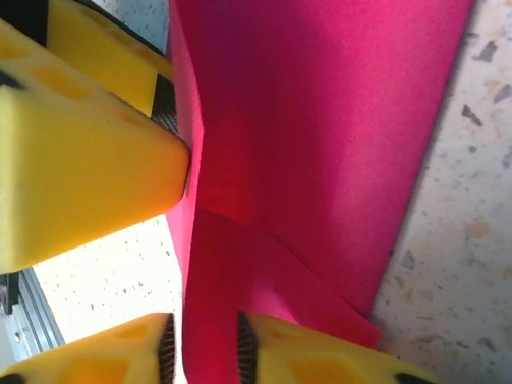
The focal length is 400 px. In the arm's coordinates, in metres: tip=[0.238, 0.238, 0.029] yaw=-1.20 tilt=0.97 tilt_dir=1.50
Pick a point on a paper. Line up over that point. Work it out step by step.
Paper: at (322, 69)
Where the gripper would land: (264, 311)
Gap right in the picture ≈ 0.016 m
Gap up in the picture ≈ 0.059 m
Picture right, in the arm's axes = (cos(yaw), sin(yaw)) = (cos(-1.20), sin(-1.20)) = (0.362, -0.932)
Picture up, in the arm's axes = (-sin(yaw), cos(yaw)) = (0.932, 0.362)
Move = gap right × picture right + gap up × picture up = 0.016 × (0.362, -0.932) + 0.059 × (0.932, 0.362) = (0.061, 0.006) m
Target = tip + move = (0.238, 0.238) + (0.061, 0.006) = (0.299, 0.244) m
Distance to move = √(0.061² + 0.006²) = 0.061 m
Lined up already (within 0.02 m)? 0.061 ≥ 0.02, so no
